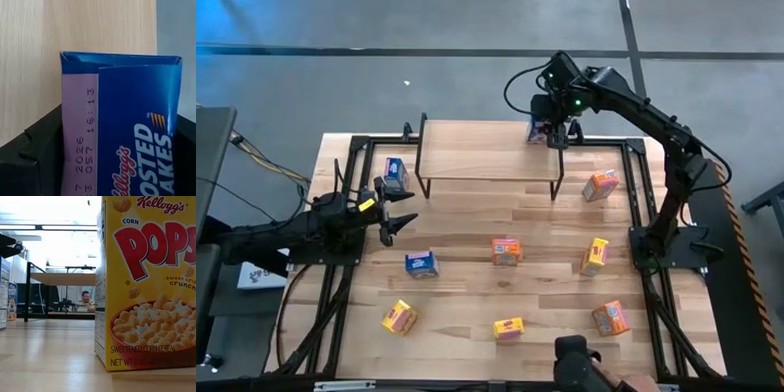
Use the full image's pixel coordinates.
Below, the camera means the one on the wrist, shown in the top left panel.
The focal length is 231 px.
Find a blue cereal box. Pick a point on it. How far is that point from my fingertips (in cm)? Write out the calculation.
Where the fingertips would meet: at (111, 111), depth ~ 10.9 cm
Blue cereal box: at (130, 122), depth ~ 7.1 cm
Forward = object depth - fingertip depth = 7.1 - 10.9 = -3.8 cm
Right of the fingertips ~ 0.2 cm
Down from the fingertips ~ -0.3 cm
Distance = sqrt(forward**2 + right**2 + down**2) = sqrt((-3.8)**2 + 0.2**2 + (-0.3)**2) = 3.8 cm
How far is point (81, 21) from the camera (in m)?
0.20
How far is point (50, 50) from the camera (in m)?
0.19
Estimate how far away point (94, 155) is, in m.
0.07
